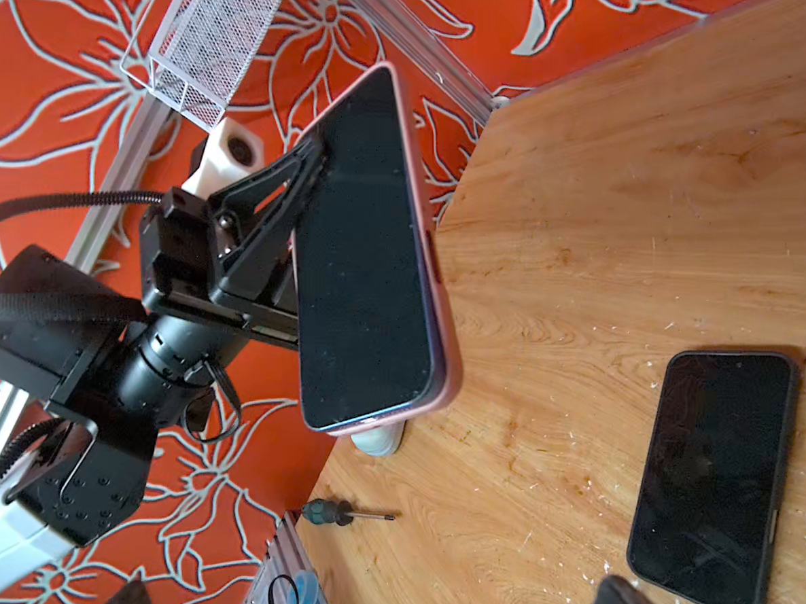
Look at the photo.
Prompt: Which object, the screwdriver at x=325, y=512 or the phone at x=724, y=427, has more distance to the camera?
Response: the screwdriver

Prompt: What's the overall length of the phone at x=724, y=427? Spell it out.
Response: six inches

